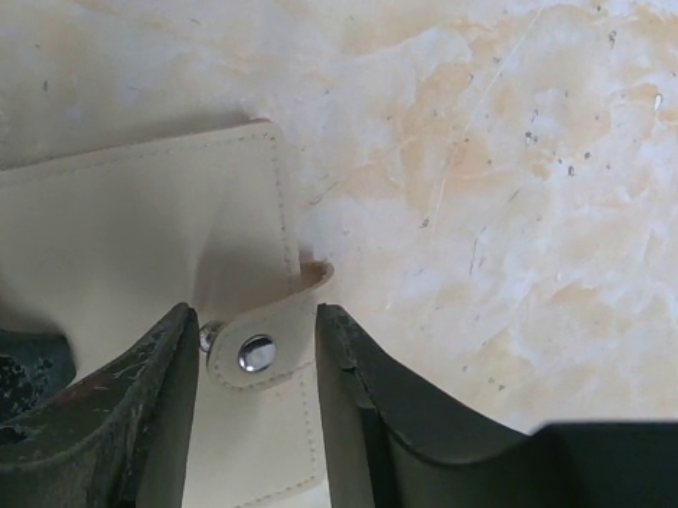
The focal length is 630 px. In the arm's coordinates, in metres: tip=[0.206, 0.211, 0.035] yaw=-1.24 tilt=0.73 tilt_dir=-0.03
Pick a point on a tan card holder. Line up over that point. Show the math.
Tan card holder: at (124, 231)
Spot straight below the gripper: (245, 299)
Offset right in the image ≈ -0.029 m
Offset up in the image ≈ 0.020 m
Image right, in the arm's axes = (cos(yaw), sin(yaw)) = (cos(-1.24), sin(-1.24)) = (0.325, -0.946)
Image up, in the arm's axes = (-sin(yaw), cos(yaw)) = (0.946, 0.325)
Move = offset right × image right + offset up × image up = -0.029 × (0.325, -0.946) + 0.020 × (0.946, 0.325) = (0.009, 0.034) m
Target = tip + move = (0.206, 0.211) + (0.009, 0.034) = (0.215, 0.245) m
Distance to move = √(0.009² + 0.034²) = 0.035 m
Lined up before the move (within 0.02 m)? 0.035 ≥ 0.02, so no
